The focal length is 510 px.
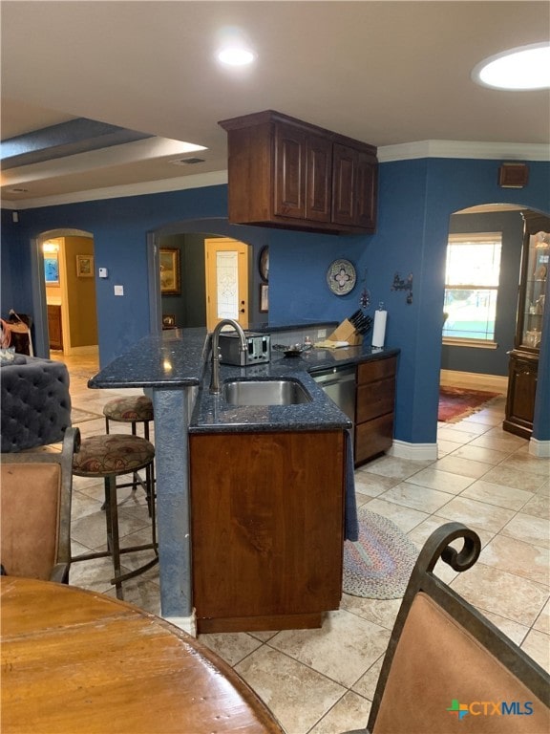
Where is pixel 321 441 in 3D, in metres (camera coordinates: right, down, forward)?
(0.18, 0.29, 2.03)

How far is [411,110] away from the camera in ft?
10.4

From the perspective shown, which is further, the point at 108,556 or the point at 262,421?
the point at 108,556

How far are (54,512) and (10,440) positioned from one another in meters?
3.11

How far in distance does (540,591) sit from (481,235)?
5.75 meters

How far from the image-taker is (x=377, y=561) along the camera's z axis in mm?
2732

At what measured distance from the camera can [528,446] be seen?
4668 millimetres

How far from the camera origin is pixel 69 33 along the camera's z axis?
2.13 m

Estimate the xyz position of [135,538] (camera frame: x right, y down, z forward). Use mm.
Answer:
(-811, 994, 2971)

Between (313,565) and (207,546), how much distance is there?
440 millimetres

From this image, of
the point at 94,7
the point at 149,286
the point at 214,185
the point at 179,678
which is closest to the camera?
the point at 179,678

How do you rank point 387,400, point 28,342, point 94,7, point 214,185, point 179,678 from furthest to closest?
point 28,342, point 214,185, point 387,400, point 94,7, point 179,678

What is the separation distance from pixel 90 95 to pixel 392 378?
2.94m

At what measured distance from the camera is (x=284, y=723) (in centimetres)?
173

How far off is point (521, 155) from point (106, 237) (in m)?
5.05

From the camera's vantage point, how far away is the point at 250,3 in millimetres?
1899

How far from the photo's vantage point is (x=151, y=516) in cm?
297

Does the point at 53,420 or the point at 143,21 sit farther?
the point at 53,420

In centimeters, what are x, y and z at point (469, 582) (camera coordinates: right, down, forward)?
(97, 107, 255)

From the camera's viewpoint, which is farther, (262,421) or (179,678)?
(262,421)

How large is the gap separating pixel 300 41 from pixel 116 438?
2.00 m

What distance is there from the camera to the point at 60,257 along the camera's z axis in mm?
9969

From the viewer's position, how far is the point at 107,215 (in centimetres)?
677
